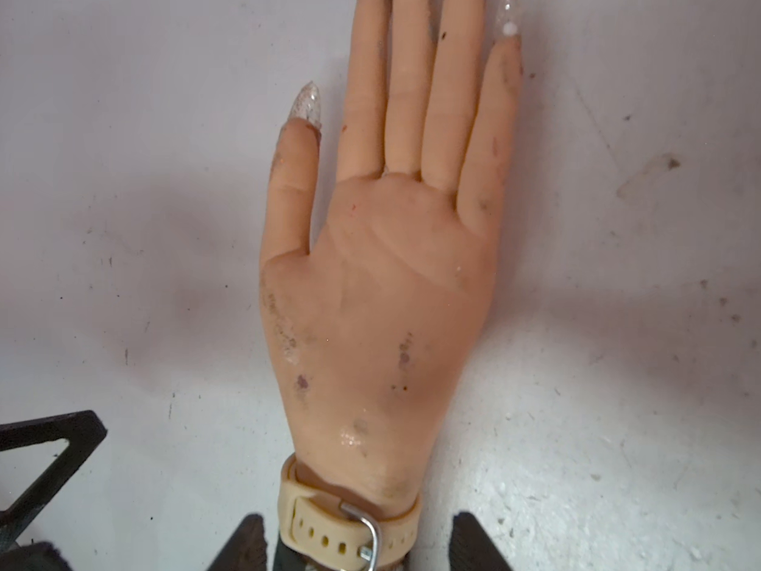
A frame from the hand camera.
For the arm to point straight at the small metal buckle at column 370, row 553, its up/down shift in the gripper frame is 3.9 centimeters down.
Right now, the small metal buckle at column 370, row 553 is 4.5 centimeters from the gripper tips.
